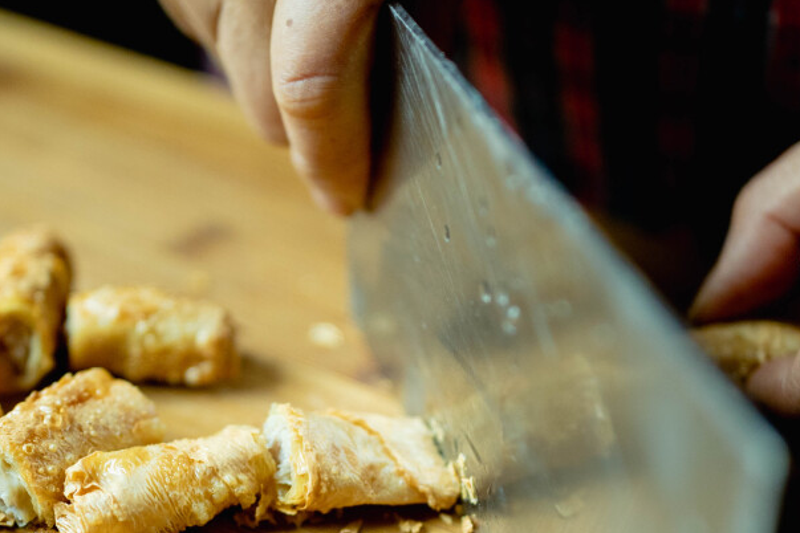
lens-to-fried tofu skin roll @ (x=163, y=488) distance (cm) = 44
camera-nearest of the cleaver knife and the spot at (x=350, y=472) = cleaver knife
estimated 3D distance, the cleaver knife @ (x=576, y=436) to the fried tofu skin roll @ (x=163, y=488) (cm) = 10
